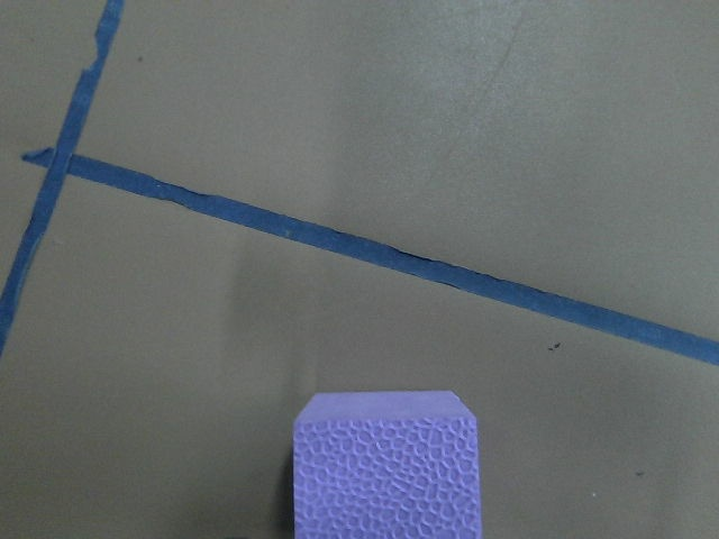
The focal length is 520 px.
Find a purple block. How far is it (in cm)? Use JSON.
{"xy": [388, 459], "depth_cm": 16.8}
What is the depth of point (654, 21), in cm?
24.1
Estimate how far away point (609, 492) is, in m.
0.224
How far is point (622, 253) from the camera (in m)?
0.233
